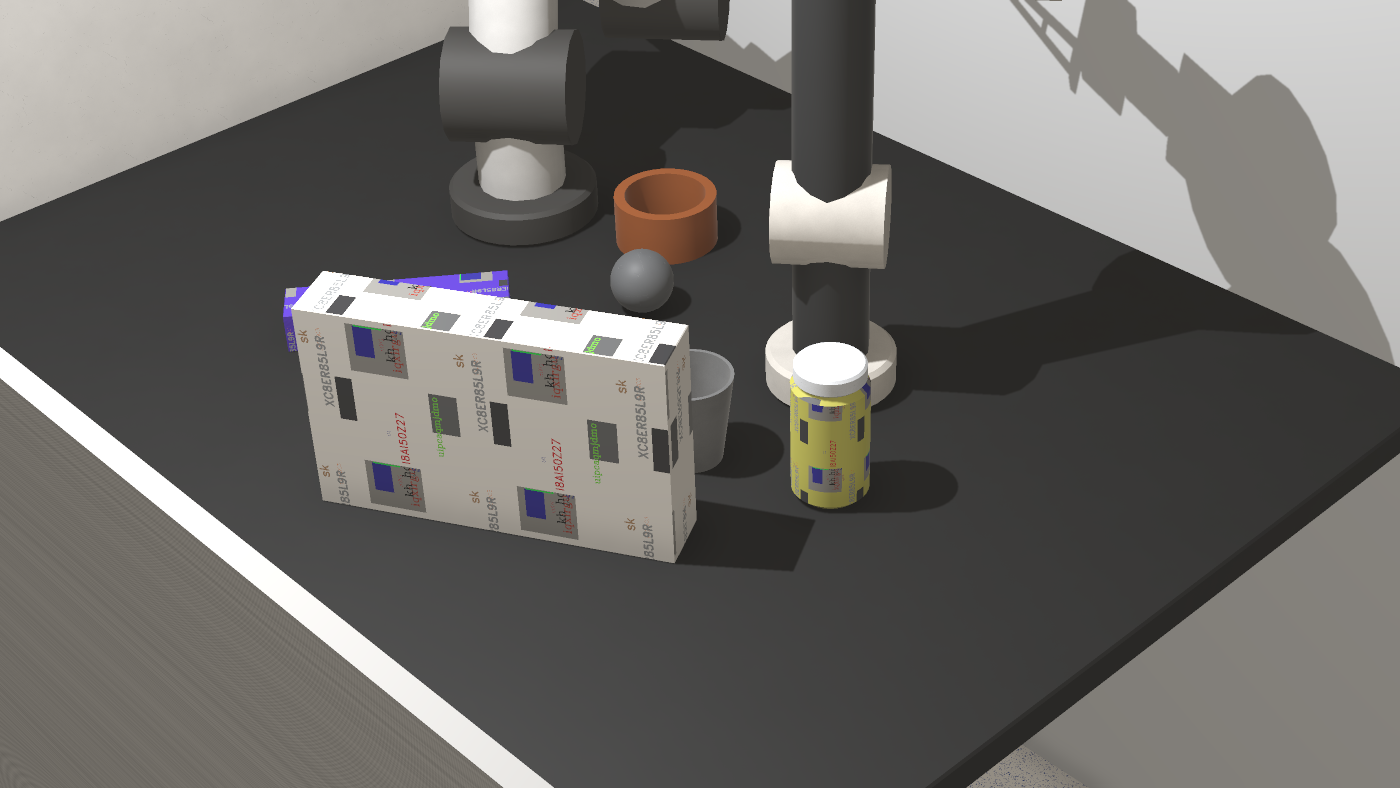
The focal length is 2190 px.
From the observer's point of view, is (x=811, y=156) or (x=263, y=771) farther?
(x=811, y=156)

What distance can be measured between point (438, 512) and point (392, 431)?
0.259 feet

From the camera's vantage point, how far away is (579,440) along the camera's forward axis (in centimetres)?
163.1

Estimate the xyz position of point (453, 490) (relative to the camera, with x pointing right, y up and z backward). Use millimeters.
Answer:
(-191, -75, -1700)

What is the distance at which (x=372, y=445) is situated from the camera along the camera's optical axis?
5.575ft

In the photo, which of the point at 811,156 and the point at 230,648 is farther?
the point at 811,156

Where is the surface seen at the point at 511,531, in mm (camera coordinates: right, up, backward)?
(-147, -107, -1706)

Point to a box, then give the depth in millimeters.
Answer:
(500, 413), 1640 millimeters

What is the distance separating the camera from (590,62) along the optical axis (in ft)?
7.780

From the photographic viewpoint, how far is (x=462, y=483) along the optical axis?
169.3 cm

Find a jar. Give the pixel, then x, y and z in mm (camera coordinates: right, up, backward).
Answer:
[830, 425], at (99, -24, -1667)

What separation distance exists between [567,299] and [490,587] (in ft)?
1.321

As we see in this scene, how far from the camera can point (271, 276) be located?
6.667 feet

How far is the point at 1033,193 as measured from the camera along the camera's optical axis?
2.211 metres

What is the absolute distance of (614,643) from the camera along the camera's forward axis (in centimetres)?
160.0

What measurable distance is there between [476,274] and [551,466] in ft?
1.147

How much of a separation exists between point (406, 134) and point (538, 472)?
2.285 ft

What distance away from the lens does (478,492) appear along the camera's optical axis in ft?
5.554

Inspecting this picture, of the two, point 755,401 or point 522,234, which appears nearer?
point 755,401
